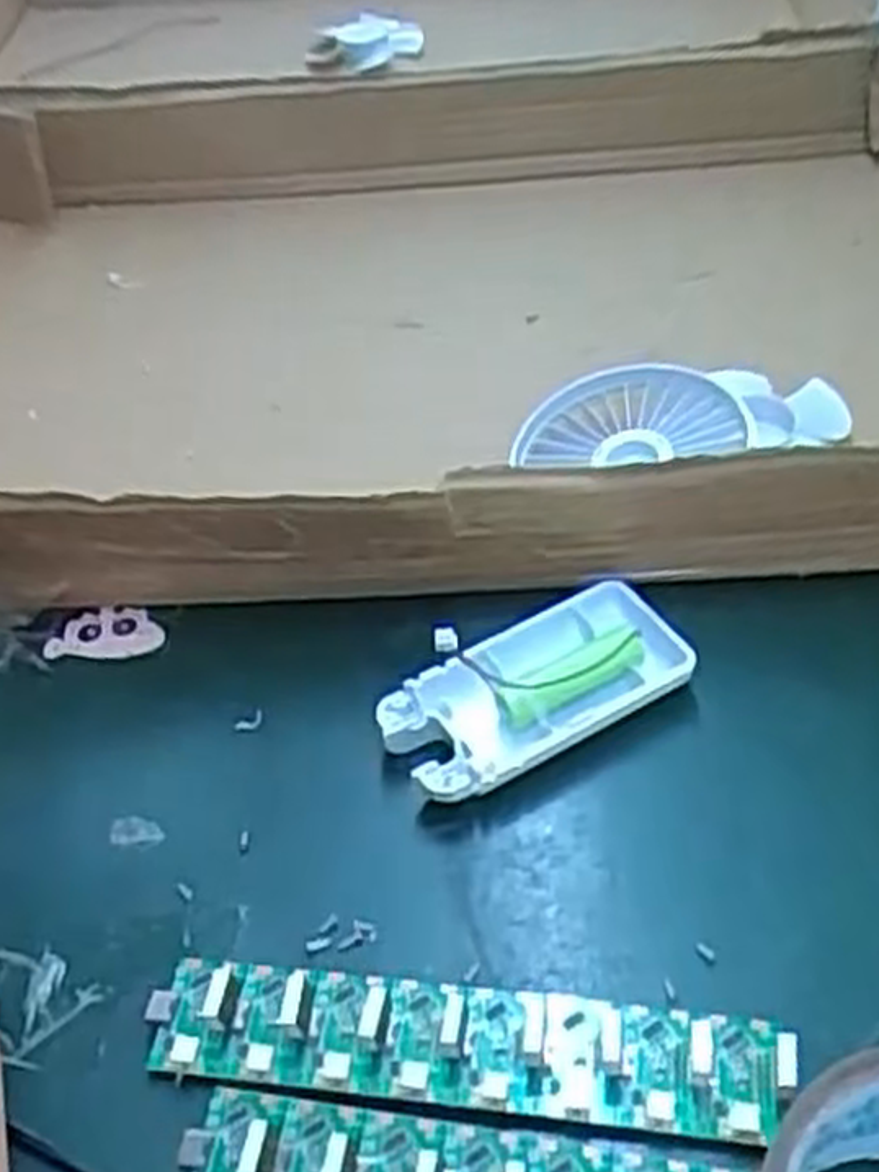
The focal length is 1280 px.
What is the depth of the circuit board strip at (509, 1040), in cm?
31.9
